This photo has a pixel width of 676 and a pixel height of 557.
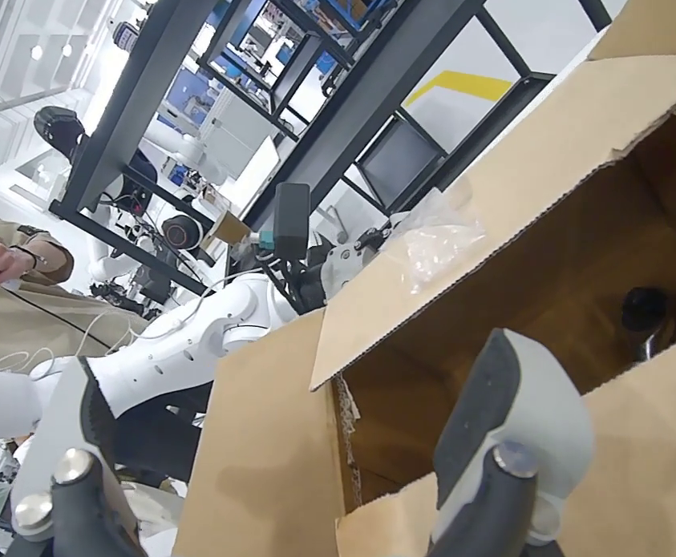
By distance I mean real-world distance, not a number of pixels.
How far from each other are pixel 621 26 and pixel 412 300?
0.188 meters

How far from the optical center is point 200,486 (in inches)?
9.75

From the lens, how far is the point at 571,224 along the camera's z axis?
0.301 m

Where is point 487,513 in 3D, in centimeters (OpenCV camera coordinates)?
(2.6, 4.1, 6.5)

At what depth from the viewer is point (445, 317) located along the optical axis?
337 millimetres

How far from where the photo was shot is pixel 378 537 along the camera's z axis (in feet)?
0.547

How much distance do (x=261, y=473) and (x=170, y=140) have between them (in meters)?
1.416

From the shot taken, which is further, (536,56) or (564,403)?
(536,56)

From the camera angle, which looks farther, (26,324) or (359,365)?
(26,324)

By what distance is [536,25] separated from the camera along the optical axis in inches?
72.33

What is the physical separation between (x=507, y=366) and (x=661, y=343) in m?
0.258

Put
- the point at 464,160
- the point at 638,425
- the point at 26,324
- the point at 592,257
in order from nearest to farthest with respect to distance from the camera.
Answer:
the point at 638,425, the point at 592,257, the point at 26,324, the point at 464,160

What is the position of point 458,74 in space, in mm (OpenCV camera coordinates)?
(614, -1041, 2083)

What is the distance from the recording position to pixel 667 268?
0.291 m

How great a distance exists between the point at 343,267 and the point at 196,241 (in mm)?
1051

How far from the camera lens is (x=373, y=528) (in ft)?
0.562

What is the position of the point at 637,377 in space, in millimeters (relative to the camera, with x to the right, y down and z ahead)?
(101, 34, 132)

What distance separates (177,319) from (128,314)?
46.5cm

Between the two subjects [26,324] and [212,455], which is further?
[26,324]

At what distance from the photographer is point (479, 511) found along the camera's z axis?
0.214ft

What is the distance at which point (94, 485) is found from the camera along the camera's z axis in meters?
0.068

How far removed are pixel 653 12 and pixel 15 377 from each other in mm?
651

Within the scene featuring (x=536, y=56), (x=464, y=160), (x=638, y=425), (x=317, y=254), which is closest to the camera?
(x=638, y=425)
